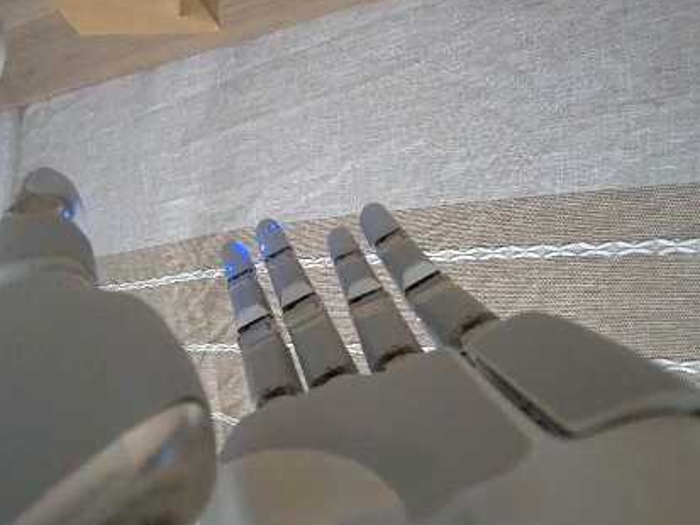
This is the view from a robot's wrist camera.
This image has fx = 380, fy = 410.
distance from camera to the surface at (238, 43) ... 493 mm
the surface at (290, 44) camera range ... 477 mm
the surface at (238, 43) to the surface at (121, 75) dist ... 197 mm
the surface at (329, 193) camera depth ... 483 mm
the surface at (121, 75) depth estimate ... 529 mm
farther from camera (the surface at (275, 193) vs the surface at (673, 156)) ... the surface at (275, 193)
the surface at (278, 117) depth estimate ... 489 mm
